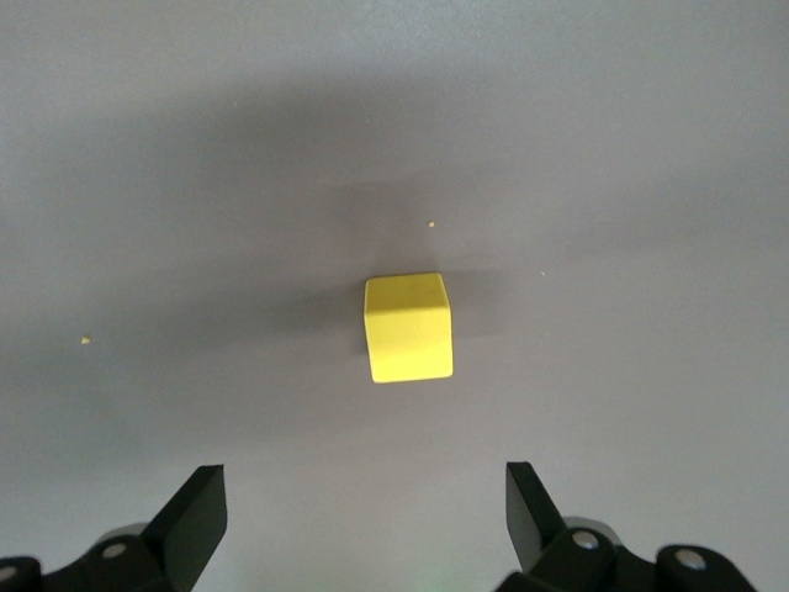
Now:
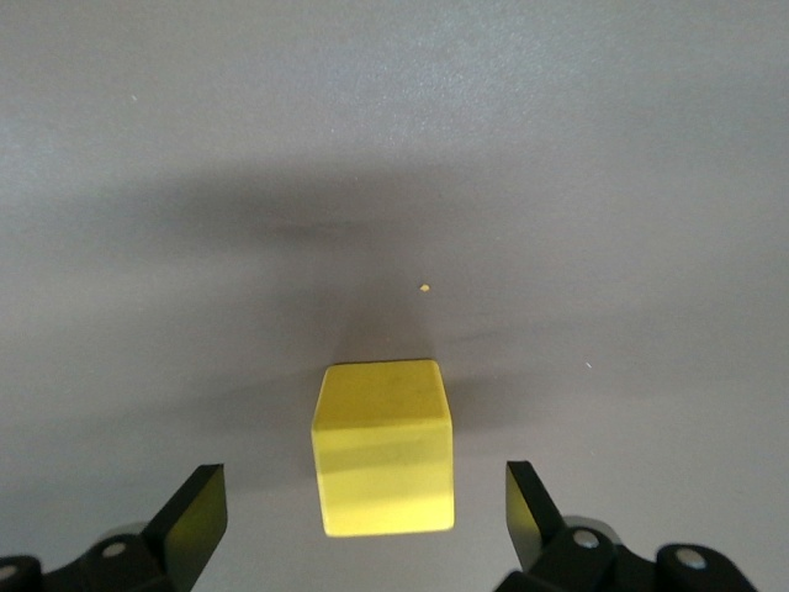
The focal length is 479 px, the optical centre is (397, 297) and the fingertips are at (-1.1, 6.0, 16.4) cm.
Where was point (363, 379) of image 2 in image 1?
[392, 285]
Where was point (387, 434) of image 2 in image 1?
[411, 317]
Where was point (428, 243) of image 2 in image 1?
[433, 193]
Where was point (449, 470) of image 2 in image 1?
[449, 339]
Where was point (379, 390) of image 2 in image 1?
[403, 292]
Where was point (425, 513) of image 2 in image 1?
[435, 366]
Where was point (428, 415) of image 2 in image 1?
[435, 305]
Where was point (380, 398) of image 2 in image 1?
[404, 297]
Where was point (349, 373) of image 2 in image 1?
[382, 282]
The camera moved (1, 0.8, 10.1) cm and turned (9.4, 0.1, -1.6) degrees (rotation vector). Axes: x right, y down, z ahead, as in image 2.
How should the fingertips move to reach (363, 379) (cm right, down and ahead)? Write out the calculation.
Match in image 1: (392, 285)
Lens distortion: small
Corrected for the turn = (392, 285) rotated by (-9.4, -0.1, 1.6) degrees = (390, 364)
Disparity in x = 390 - 363 = 27 px
Pixels from centre = 390 - 397 = -7 px
Depth = (focal length · move right - pixels from centre · move ahead) / disparity = (479 · 1 - (-7) · 10.1) / 27 = (479 - (-70.7)) / 27 = 549.7 / 27 = 20.4 cm
Right of the camera = (x - centre x) · depth / focal length = (363 - 397) · 20.4 / 479 = -1.4 cm
Down from the camera = (y - centre y) · depth / focal length = (379 - 297) · 20.4 / 479 = 3.5 cm
Offset = (right, down, depth) - fingertips = (-1.4, 3.5, 20.4) - (-1.1, 6.0, 16.4) = (-0.3, -2.5, 4.0) cm
Would the fingertips close on that exact spot? no
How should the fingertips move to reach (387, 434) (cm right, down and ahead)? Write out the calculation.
Match in image 1: (411, 317)
Lens distortion: small
Corrected for the turn = (411, 317) rotated by (-9.4, -0.1, 1.6) degrees = (409, 397)
Disparity in y = 397 - 434 = -37 px
Pixels from centre = 397 - 297 = 100 px
Depth = (focal length · move down - pixels from centre · move ahead) / disparity = (479 · 0.8 - 100 · 10.1) / (-37) = (383.2 - 1010) / (-37) = -626.8 / (-37) = 16.9 cm
Right of the camera = (x - centre x) · depth / focal length = (387 - 397) · 16.9 / 479 = -0.4 cm
Down from the camera = (y - centre y) · depth / focal length = (434 - 297) · 16.9 / 479 = 4.8 cm
Offset = (right, down, depth) - fingertips = (-0.4, 4.8, 16.9) - (-1.1, 6.0, 16.4) = (0.7, -1.2, 0.5) cm
Would the fingertips close on that exact spot? maybe
